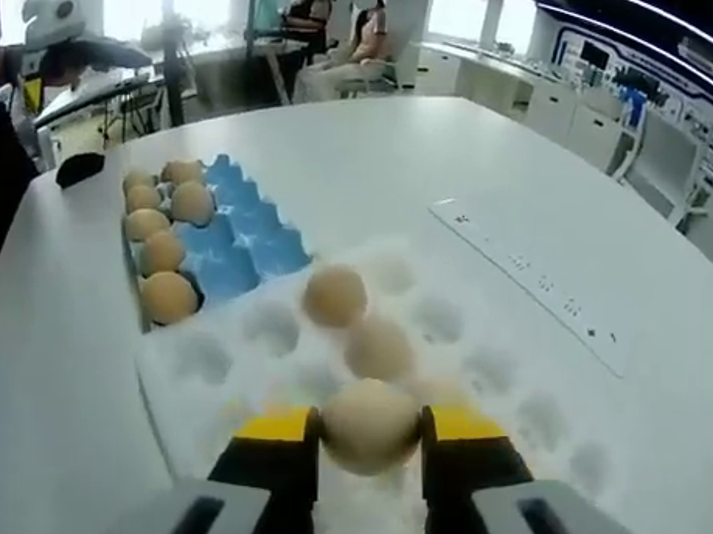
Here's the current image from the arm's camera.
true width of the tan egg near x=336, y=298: 4cm
